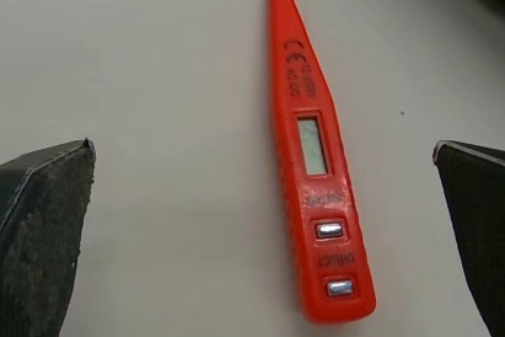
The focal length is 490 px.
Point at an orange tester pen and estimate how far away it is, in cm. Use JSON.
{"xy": [313, 181], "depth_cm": 13.3}
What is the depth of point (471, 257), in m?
0.08
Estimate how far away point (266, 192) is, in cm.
13.6
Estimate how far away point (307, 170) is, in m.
0.14
